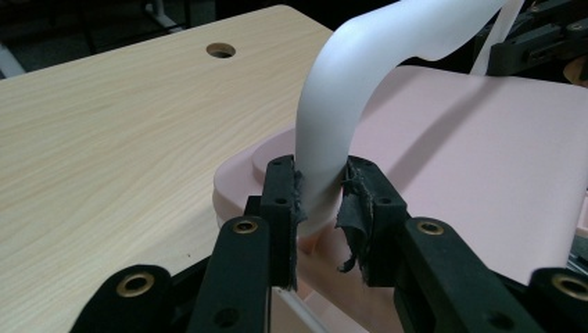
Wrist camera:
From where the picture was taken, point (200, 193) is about 0.330 metres away.
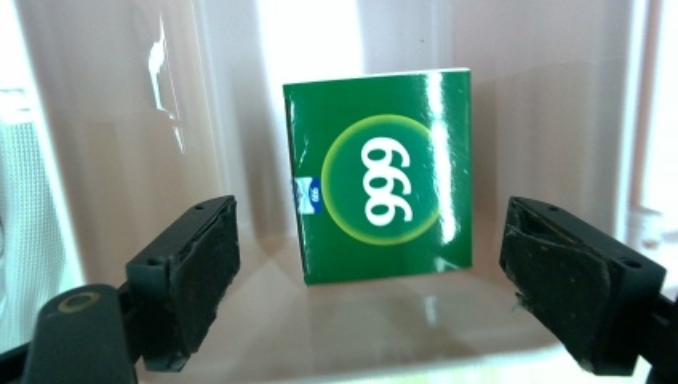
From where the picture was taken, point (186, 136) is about 0.211 metres away.
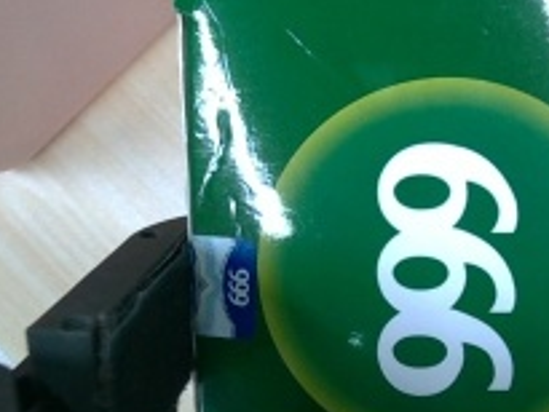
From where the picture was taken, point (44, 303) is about 0.296 metres away.
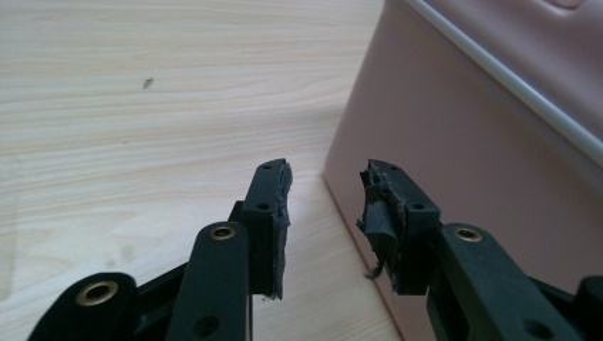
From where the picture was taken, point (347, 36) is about 0.390 metres away.
